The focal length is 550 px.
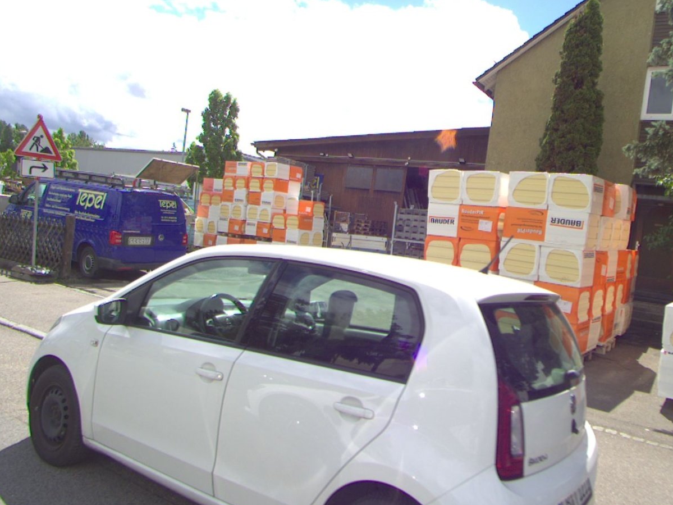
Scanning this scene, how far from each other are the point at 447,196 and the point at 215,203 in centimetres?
1376

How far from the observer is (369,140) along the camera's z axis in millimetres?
24145

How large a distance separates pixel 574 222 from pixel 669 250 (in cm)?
489

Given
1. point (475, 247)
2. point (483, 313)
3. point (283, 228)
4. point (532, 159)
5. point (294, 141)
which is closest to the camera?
point (483, 313)

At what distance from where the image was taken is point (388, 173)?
23864 mm

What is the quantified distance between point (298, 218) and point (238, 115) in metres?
24.1

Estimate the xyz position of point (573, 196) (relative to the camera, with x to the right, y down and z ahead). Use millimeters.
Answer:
(3170, -725, 7089)

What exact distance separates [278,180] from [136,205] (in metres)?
7.28

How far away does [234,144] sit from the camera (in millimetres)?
40032

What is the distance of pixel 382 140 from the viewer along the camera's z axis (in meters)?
23.9

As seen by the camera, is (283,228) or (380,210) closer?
(283,228)

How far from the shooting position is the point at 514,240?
301 inches

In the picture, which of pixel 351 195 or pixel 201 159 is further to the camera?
pixel 201 159

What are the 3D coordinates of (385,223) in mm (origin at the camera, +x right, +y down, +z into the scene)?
(2058, -1166, 22793)

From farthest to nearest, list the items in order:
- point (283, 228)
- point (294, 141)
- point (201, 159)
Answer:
point (201, 159)
point (294, 141)
point (283, 228)

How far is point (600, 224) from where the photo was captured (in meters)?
7.33

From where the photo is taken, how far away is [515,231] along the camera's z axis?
7.62m

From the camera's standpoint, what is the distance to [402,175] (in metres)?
23.2

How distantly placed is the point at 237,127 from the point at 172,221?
28713mm

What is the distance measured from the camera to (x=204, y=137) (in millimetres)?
39431

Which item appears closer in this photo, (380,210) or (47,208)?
(47,208)

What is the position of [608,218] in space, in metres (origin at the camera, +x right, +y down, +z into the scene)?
(3.88, -0.47, 7.49)

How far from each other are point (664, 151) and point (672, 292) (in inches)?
308
